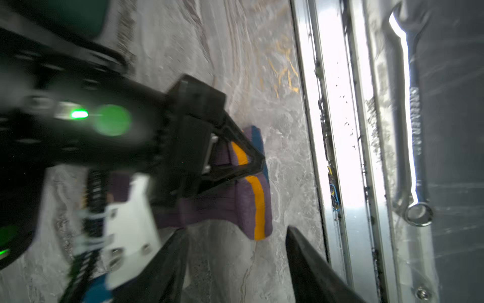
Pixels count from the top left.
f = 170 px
[request] If the picture were rotated 90 degrees clockwise, would the purple sock at (246, 204) appear above or below the wrench at (408, 118)?
(A) below
(B) above
[reply] B
[request] Starting a slow upward pan at the bottom of the picture, which would a viewer see before the other: the purple sock at (246, 204) or the wrench at (408, 118)?
(A) the purple sock
(B) the wrench
[reply] A
[request] Would telling the robot to swing its gripper rightward in the camera frame send it toward it or away from it, with respect to the wrench at (408, 118)?
(A) toward it
(B) away from it
[reply] A
